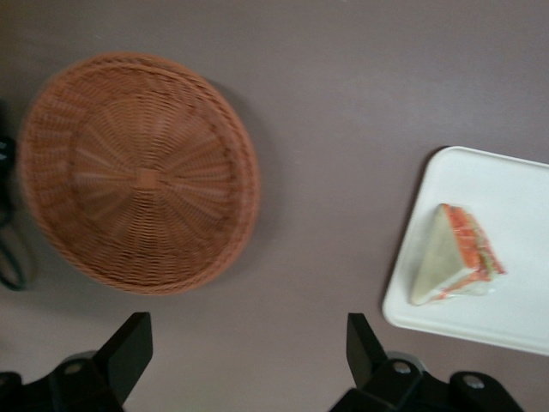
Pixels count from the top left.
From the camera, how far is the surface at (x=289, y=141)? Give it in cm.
43.3 cm
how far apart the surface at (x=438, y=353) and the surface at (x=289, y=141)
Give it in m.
0.394 m
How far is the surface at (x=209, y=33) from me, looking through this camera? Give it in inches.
15.9 in
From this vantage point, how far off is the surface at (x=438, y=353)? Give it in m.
0.508 m
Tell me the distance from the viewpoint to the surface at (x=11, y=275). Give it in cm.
49.9 cm
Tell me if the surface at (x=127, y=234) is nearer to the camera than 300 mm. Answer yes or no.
No
